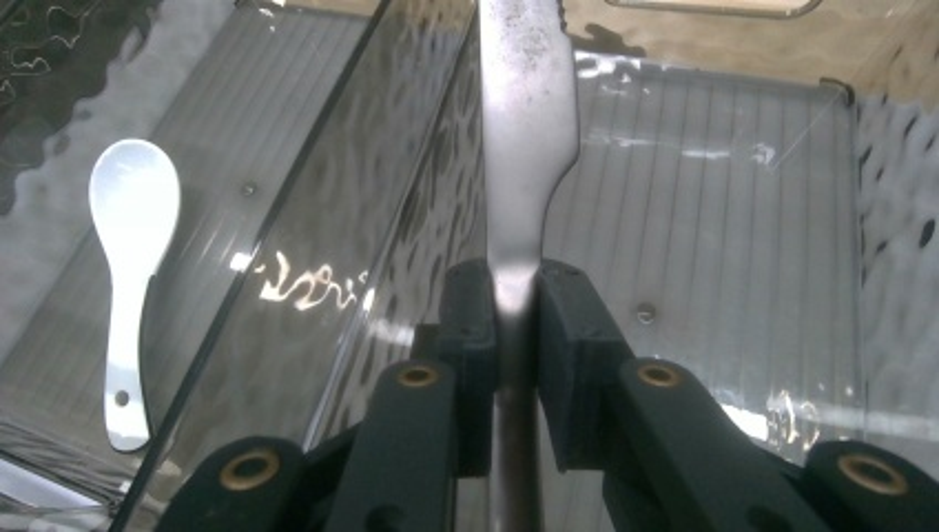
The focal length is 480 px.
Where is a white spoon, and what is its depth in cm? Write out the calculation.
Position in the image: (136, 253)
Edge pixels: (135, 140), (135, 451)
Span in the image = 451 - 140 = 311 px
Real span ~ 13.4 cm
Depth = focal length * real span / span in the image = 480 * 13.4 / 311 = 20.7 cm
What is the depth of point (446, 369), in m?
0.072
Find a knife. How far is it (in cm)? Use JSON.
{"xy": [525, 123], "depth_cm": 9.8}
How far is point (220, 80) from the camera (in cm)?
26.3
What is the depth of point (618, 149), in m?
0.217
